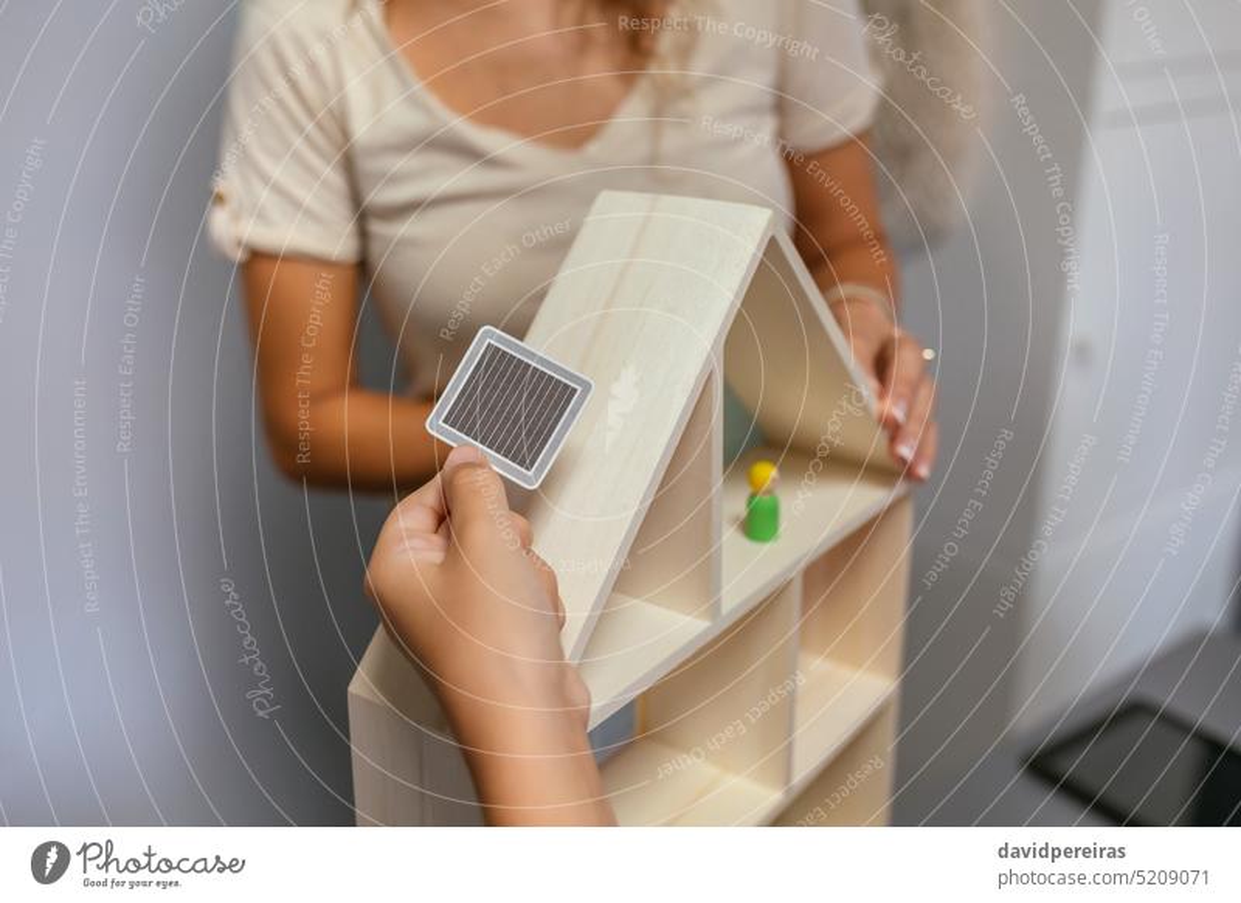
In reality, the solar panel white frame is 6.3 cm wide.
In reality, the green toy figure is 2.0 cm wide.
In reality, the toy house roof is 28.1 cm wide.
In reality, the wooden toy house is 30.9 cm wide.
The toy house roof lies at roughly 92.0 cm from the camera.
The span of the green toy figure along its longest direction is 5.0 cm.
Between the wooden toy house at [680, 551] and the solar panel white frame at [532, 360], the distance is 14.2 cm.
